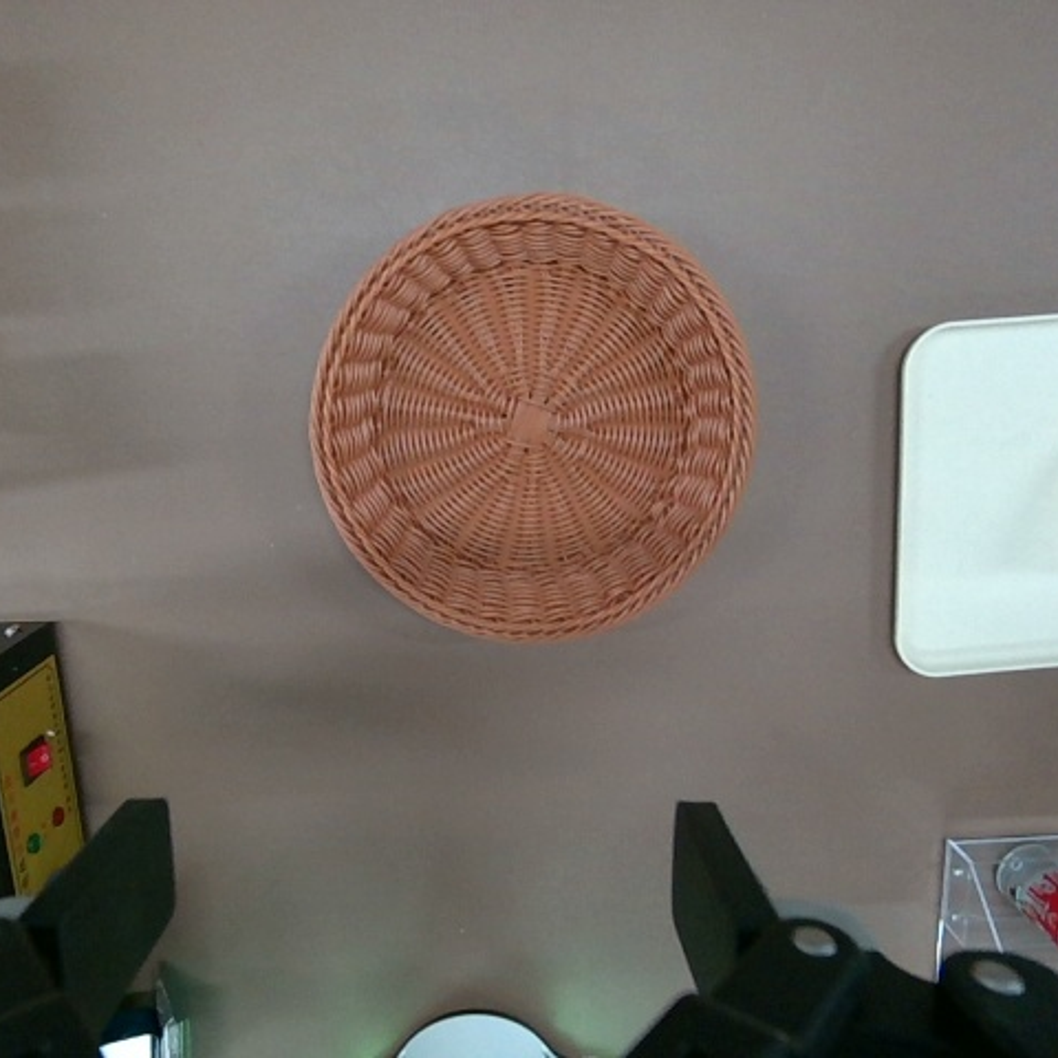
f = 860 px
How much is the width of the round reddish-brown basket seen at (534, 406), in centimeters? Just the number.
28.9

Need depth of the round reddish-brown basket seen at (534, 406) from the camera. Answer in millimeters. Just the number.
601

